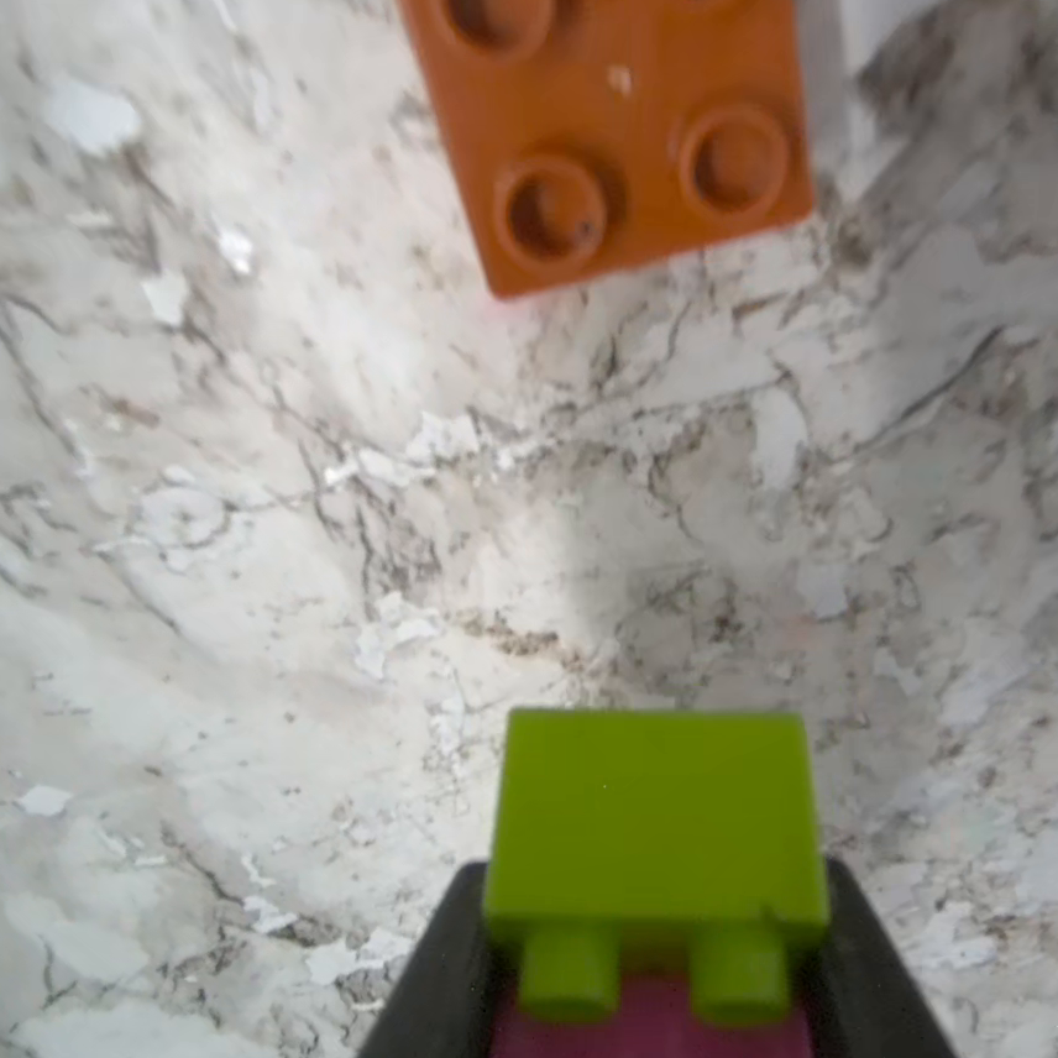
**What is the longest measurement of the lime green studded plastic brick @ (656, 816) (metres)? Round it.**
approx. 0.03 m

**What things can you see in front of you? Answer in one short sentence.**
I can see an orange studded brick, a lime green studded brick, something pinkish-purple, dark gripper fingers and a marbled surface.

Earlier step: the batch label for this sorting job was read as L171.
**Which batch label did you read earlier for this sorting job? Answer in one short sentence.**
The batch label was L171.

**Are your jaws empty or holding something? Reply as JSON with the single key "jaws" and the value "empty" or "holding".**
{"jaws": "holding"}

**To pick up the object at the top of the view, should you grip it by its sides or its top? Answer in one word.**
Sides

